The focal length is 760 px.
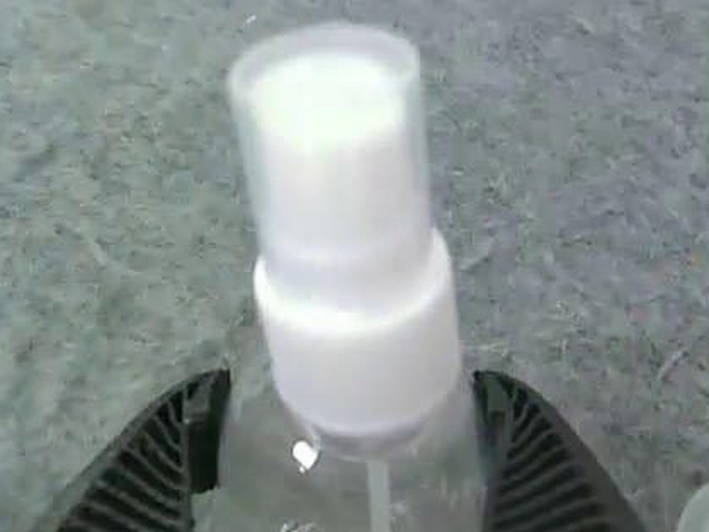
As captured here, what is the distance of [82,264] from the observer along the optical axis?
0.243 meters

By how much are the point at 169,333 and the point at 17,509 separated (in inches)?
2.36

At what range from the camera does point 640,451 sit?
0.223m

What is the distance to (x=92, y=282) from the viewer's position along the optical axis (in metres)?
0.240

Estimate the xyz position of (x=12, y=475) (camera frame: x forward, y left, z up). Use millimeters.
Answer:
(207, 90, -55)

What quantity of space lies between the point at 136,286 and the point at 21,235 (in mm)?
42

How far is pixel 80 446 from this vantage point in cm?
21.2

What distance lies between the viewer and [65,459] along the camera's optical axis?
20.9cm

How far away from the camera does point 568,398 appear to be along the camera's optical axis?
0.230 meters

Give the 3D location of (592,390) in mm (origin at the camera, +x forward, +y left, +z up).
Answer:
(232, -72, -38)

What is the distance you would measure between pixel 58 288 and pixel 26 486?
0.199ft

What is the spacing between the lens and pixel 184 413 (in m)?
0.114

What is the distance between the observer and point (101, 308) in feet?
0.771

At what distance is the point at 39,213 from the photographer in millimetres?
251

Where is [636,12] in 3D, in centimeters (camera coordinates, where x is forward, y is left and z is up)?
(31.4, -11.8, 10.6)
